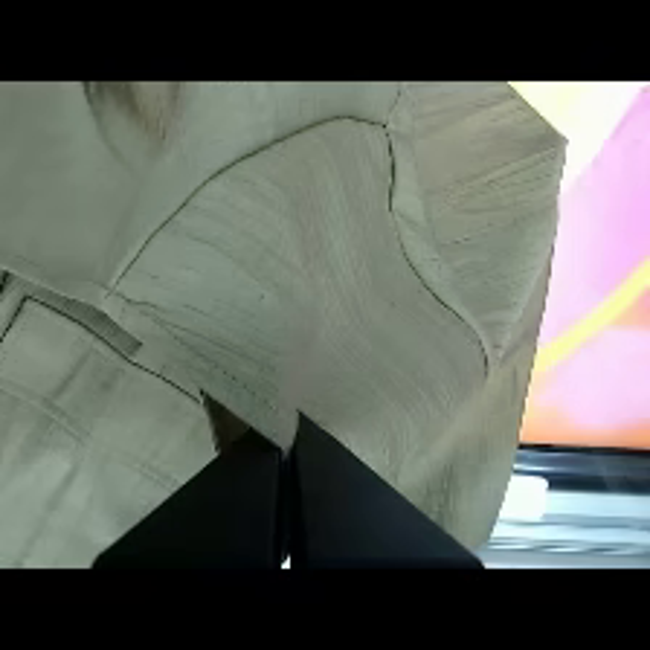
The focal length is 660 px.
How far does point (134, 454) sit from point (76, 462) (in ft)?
0.113

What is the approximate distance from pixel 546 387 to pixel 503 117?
14.0 centimetres

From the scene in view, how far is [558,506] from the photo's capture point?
1.194 feet

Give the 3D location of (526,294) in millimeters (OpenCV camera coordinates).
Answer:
(111, -30, 302)

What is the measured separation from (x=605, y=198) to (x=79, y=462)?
0.300 m

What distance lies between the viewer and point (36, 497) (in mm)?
381

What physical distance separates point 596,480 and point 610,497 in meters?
0.013

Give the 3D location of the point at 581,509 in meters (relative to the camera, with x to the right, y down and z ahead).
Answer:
(0.163, 0.081, 0.363)

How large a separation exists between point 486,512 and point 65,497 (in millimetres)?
234

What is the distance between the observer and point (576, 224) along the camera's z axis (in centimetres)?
31.4

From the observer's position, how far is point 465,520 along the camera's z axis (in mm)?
360

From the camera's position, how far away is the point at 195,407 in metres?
0.352

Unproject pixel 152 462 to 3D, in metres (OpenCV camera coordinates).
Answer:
(-0.072, 0.057, 0.366)

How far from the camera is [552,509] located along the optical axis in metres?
0.365

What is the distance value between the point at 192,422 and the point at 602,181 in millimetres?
232

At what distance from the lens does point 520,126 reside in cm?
27.5

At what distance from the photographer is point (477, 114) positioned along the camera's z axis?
275 mm

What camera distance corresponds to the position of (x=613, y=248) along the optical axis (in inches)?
12.48
